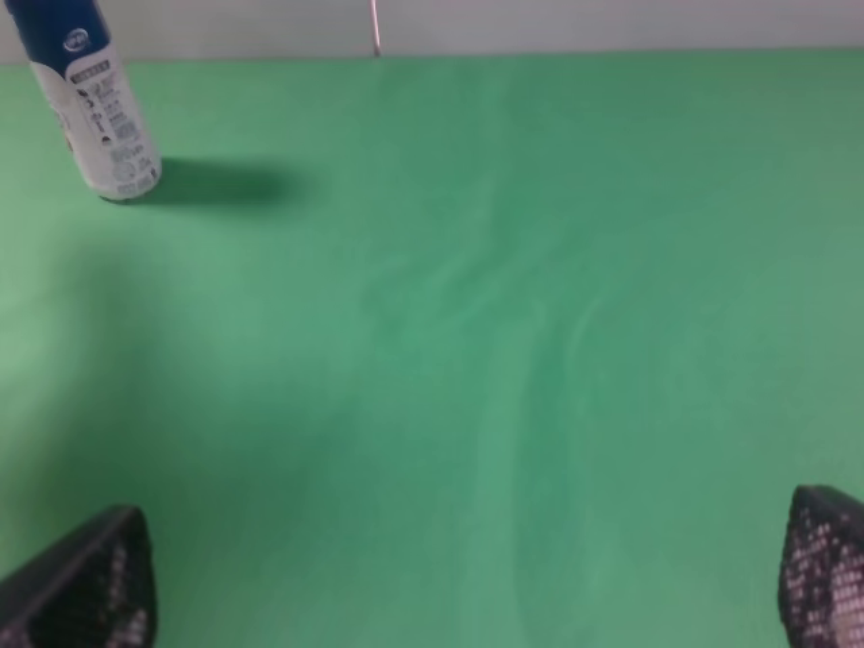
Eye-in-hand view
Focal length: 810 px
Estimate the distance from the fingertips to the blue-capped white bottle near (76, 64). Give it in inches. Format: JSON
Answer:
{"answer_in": 17.4}
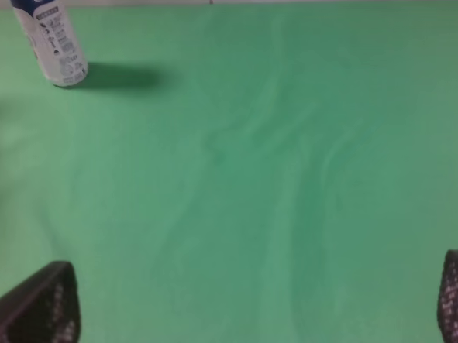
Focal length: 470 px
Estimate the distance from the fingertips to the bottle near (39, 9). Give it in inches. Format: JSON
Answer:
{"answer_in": 17.4}
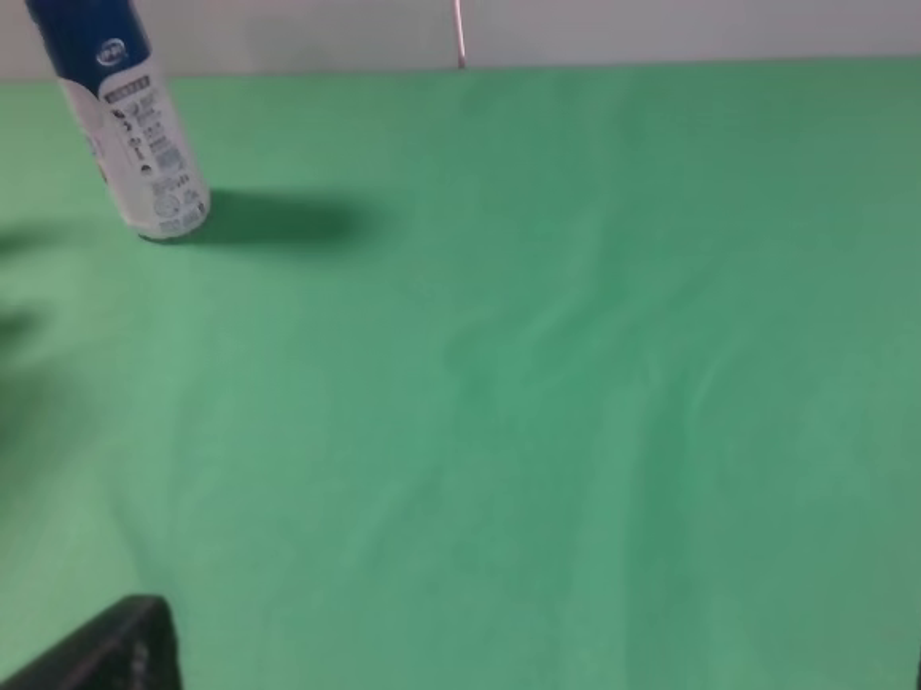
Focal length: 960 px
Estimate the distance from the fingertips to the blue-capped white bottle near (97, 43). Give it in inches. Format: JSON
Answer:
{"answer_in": 17.2}
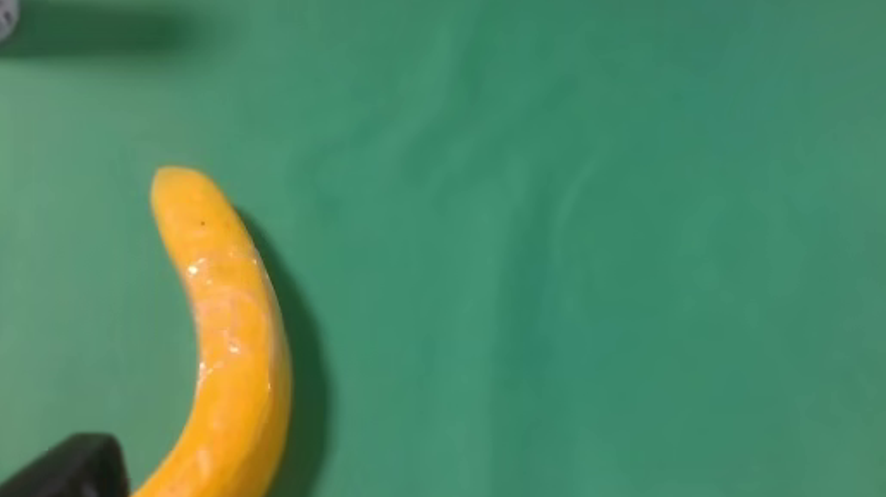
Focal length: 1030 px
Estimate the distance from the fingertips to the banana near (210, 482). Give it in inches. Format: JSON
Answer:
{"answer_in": 10.1}
